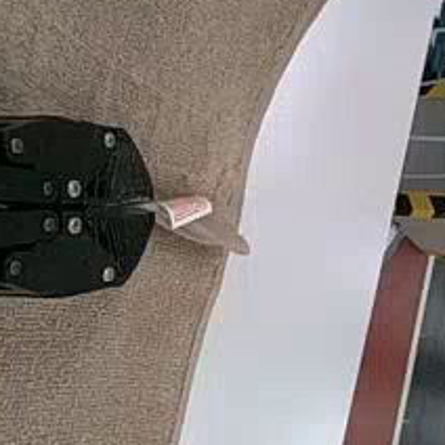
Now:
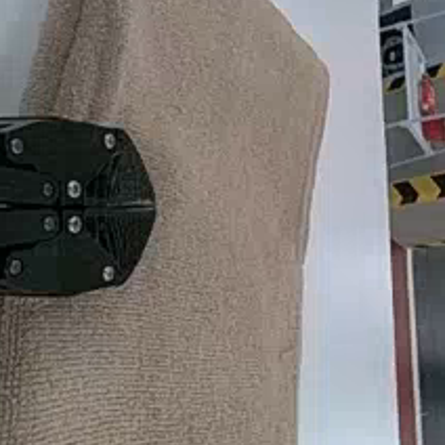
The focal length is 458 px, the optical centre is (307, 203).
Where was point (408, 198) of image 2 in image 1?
[441, 214]
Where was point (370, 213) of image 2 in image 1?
[332, 377]
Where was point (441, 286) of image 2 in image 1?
out of view
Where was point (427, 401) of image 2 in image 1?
[413, 407]
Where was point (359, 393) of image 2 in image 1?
out of view
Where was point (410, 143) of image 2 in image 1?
out of view
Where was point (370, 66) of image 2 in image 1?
[385, 177]
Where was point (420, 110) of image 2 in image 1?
out of view
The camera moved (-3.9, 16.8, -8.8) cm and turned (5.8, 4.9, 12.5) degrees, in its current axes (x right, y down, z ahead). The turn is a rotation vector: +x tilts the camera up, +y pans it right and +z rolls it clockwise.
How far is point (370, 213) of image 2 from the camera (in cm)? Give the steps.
In image 1: (332, 377)
Lens distortion: small
Without the rotation = (332, 377) rotated by (-5.8, -4.9, -12.5) degrees = (337, 425)
Shift in y = 425 − 213 = 212 px
Pixels from centre = 425 − 203 = 222 px
Depth = (focal length × move down − pixels from centre × move ahead) / shift = (458 × 16.8 − 222 × (-8.8)) / 212 = (7694.4 − (-1953.6)) / 212 = 9648 / 212 = 45.5 cm
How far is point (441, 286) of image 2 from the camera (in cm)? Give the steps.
In image 1: out of view, so can't triangulate
Depth ≈ 369.3 cm
